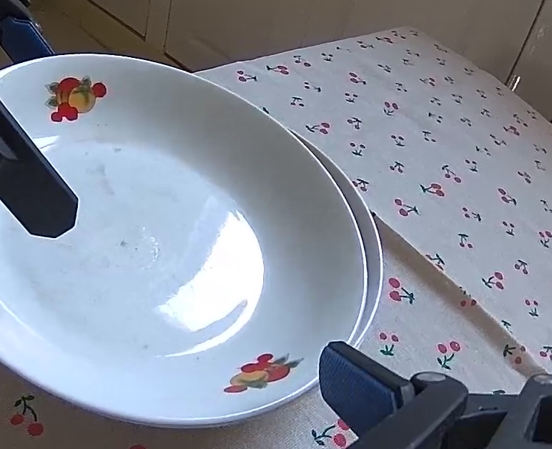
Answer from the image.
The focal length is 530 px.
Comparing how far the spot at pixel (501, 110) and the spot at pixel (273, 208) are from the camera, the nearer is the spot at pixel (273, 208).
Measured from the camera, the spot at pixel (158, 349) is 0.16 m away.
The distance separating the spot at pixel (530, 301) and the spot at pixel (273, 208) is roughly 0.18 m.
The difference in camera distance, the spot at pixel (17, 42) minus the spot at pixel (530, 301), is -0.08 m.
